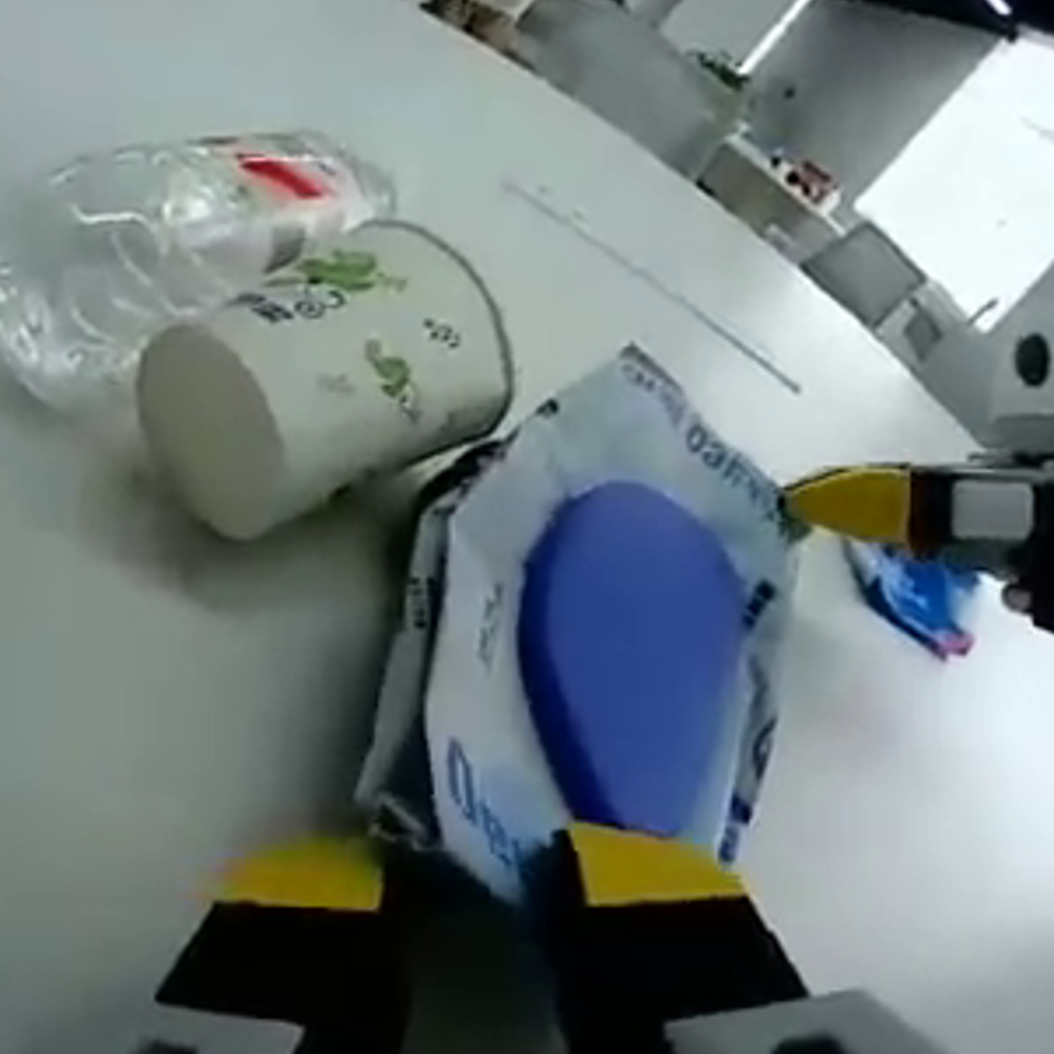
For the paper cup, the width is 53 mm.
